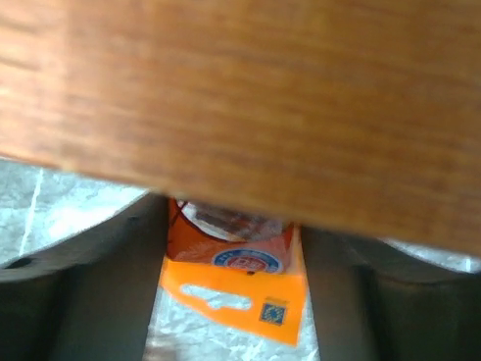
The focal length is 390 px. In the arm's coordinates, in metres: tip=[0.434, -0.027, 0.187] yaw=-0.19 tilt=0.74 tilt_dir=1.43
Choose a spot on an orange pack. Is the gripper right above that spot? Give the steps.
Orange pack: pixel (207, 234)
Spot straight below the gripper: (232, 194)
Gap right in the picture: about -0.008 m
Gap up in the picture: about -0.010 m
Picture right, in the arm's axes = (cos(yaw), sin(yaw)) = (cos(-0.19), sin(-0.19)) = (0.982, -0.189)
Picture up, in the arm's axes = (-sin(yaw), cos(yaw)) = (0.189, 0.982)
Move = gap right * picture right + gap up * picture up = -0.008 * (0.982, -0.189) + (-0.010) * (0.189, 0.982) = (-0.010, -0.008) m
Target = tip + move = (0.434, -0.027) + (-0.010, -0.008) = (0.424, -0.035) m
Distance to move = sqrt((-0.010)^2 + (-0.008)^2) = 0.013 m
Lined up (within 0.02 m)? 0.013 < 0.02, so yes
